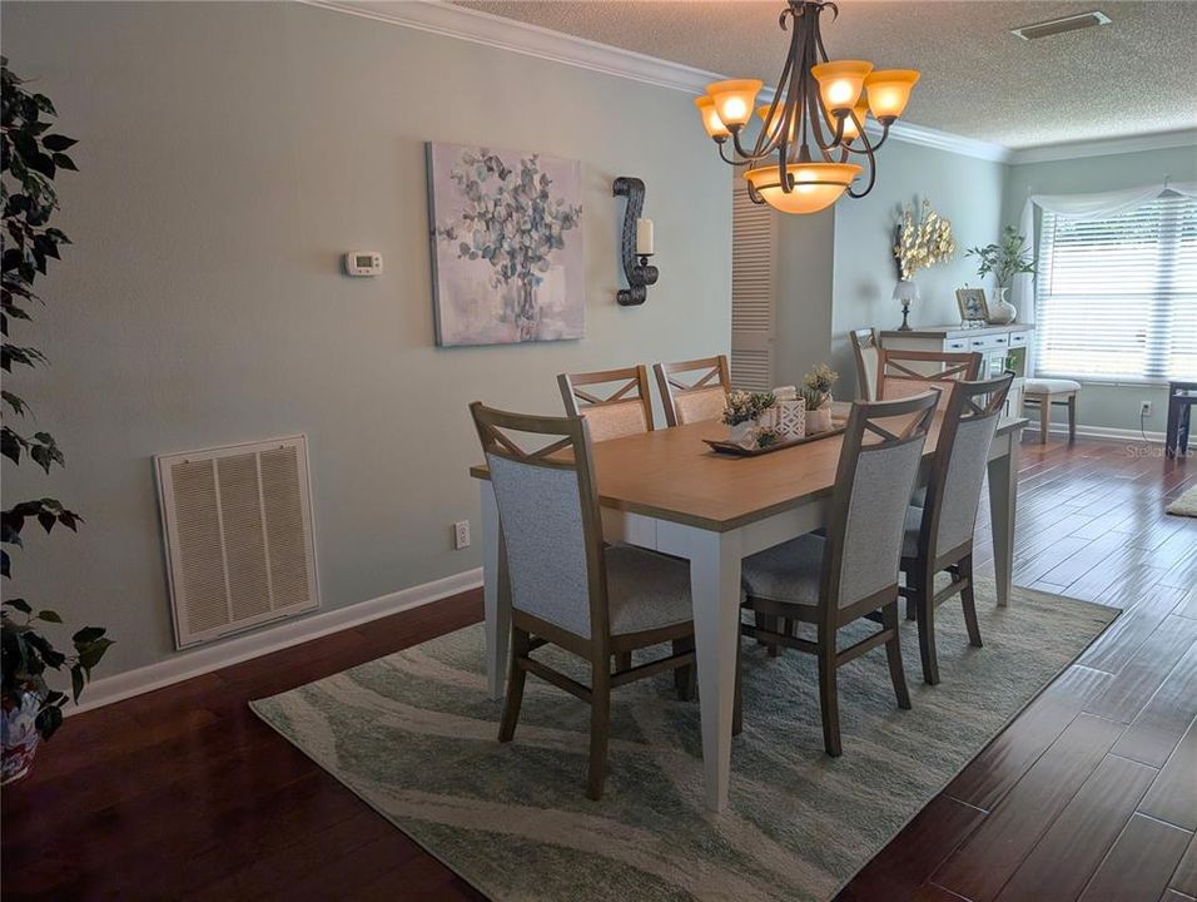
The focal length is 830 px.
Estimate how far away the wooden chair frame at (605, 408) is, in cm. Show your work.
Edge pixels: (565, 409), (651, 399)
Real span ≈ 33.6 cm
Apparent span = √((651 − 565)² + (409 − 399)²) = 87 px
Depth = focal length × real span ÷ apparent span = 830 × 33.6 ÷ 87 = 320.6 cm
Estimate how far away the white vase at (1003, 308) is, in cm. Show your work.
Edge pixels: (1003, 287), (1003, 325)
Real span ≈ 31.0 cm
Apparent span = 325 − 287 = 38 px
Depth = focal length × real span ÷ apparent span = 830 × 31.0 ÷ 38 = 677.1 cm
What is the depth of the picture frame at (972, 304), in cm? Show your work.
Edge pixels: (970, 288), (970, 324)
Real span ≈ 29.9 cm
Apparent span = 324 − 288 = 36 px
Depth = focal length × real span ÷ apparent span = 830 × 29.9 ÷ 36 = 689.4 cm
